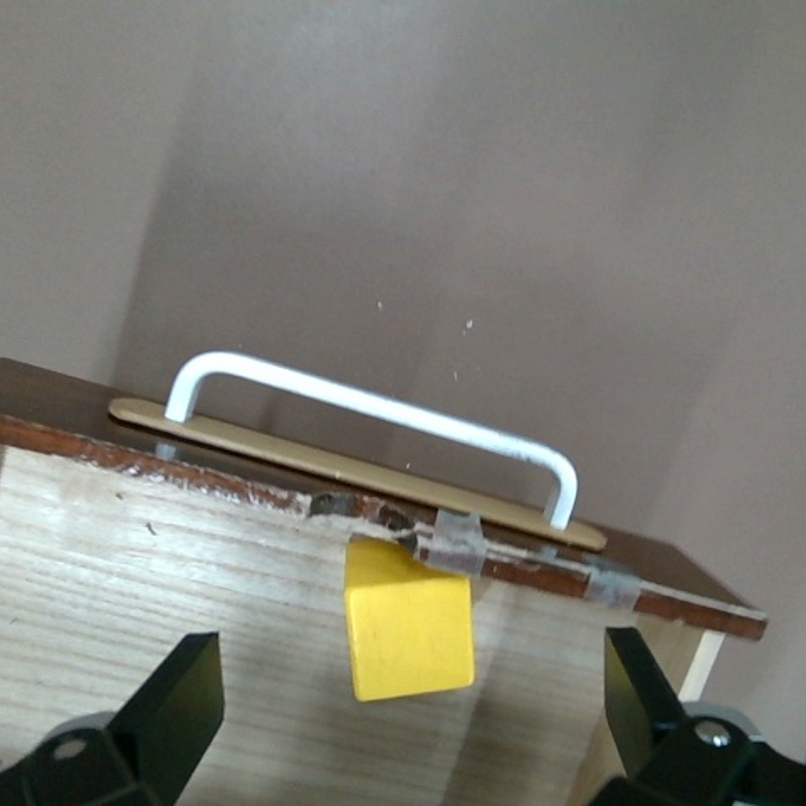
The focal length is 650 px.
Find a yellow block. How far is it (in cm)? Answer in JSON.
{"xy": [407, 608], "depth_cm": 25.1}
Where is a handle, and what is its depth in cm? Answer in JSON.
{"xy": [269, 373], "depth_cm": 24.6}
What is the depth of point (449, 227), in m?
0.385
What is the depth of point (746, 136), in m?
0.394
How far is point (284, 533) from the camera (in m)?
0.289
